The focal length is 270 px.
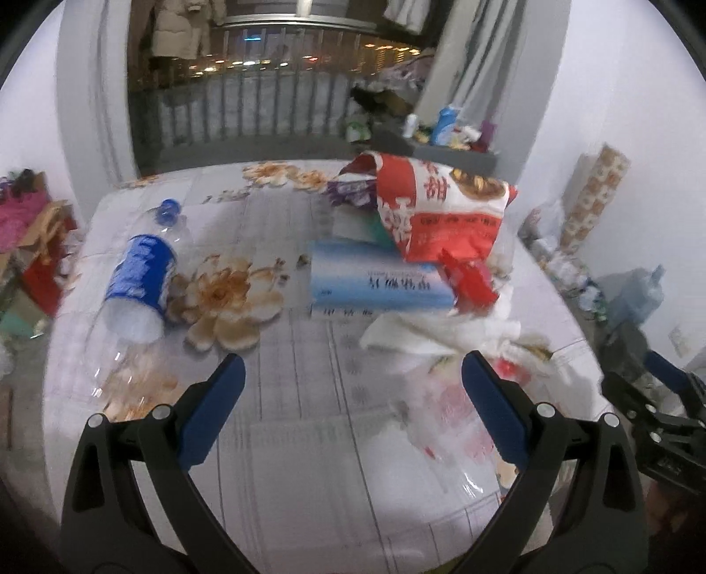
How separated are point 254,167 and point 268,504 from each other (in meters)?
0.48

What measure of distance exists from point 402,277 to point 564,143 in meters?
1.55

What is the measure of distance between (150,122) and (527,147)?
111.68 inches

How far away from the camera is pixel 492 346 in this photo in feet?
0.64

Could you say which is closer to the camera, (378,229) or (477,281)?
(477,281)

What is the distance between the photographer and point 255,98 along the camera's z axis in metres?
1.79

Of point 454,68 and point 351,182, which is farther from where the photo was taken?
point 454,68

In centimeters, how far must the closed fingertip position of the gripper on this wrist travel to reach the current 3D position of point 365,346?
10.2

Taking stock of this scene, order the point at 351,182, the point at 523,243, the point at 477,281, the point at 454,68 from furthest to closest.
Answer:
the point at 523,243, the point at 454,68, the point at 351,182, the point at 477,281

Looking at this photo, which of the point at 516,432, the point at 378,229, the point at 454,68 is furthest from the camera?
the point at 454,68

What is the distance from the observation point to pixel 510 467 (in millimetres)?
156

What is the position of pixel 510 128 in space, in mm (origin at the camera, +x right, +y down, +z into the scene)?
(834, -814, 1103)

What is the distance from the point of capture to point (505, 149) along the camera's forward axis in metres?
1.18

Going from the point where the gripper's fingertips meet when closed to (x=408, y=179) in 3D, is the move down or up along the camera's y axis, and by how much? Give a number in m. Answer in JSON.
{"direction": "up", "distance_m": 0.115}

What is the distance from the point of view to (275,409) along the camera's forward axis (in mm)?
177

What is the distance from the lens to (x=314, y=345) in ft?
0.73

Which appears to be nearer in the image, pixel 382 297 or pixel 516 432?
pixel 516 432

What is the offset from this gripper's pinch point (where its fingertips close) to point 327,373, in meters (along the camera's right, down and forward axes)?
(-0.021, 0.038, 0.075)

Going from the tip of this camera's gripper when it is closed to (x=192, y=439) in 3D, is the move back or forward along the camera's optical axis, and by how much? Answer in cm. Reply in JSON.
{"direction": "back", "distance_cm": 7.1}

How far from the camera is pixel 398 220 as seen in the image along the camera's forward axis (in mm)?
218

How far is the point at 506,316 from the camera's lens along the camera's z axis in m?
0.21

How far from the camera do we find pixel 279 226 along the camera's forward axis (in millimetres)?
331

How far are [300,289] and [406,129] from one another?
40.39 inches

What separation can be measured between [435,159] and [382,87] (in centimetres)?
84.9

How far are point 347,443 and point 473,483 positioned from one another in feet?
0.34

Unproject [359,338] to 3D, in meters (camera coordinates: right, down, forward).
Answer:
(0.005, 0.050, 0.235)

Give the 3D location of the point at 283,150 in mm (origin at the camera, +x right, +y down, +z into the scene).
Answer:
(-532, -985, 1827)
